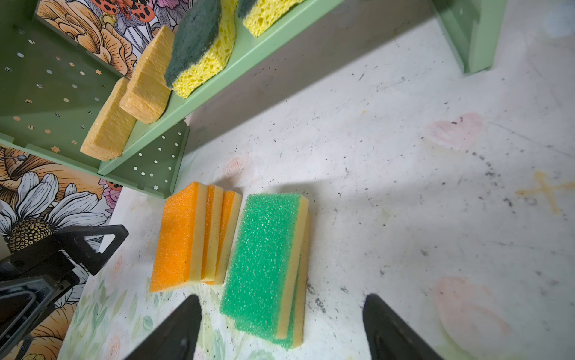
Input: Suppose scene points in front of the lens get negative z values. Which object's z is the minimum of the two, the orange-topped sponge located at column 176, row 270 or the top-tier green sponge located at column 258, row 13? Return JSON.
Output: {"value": "the orange-topped sponge"}
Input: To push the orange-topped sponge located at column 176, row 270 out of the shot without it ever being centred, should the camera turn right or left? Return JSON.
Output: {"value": "right"}
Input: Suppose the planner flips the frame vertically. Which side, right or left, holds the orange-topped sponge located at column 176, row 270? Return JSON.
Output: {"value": "left"}
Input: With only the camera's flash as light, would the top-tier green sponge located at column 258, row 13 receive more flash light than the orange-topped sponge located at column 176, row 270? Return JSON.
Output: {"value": "yes"}
